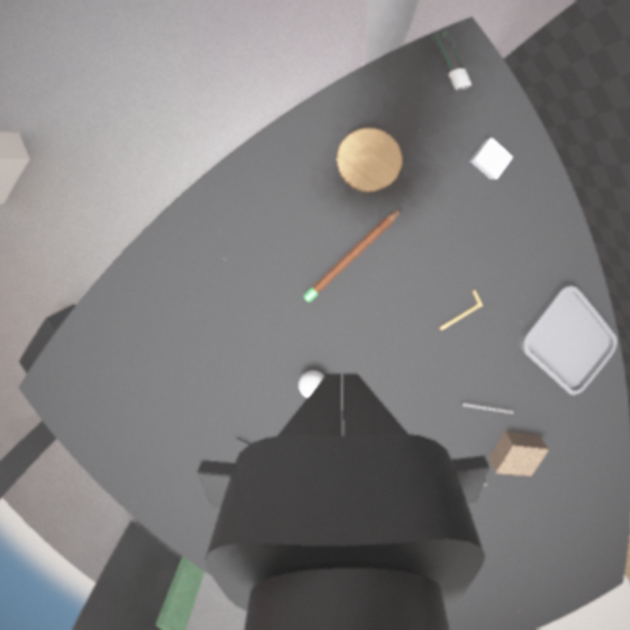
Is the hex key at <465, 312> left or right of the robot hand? right
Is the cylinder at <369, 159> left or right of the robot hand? right
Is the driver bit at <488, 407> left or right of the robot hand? right
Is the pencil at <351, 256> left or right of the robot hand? right
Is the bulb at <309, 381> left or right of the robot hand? left
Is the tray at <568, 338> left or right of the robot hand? right
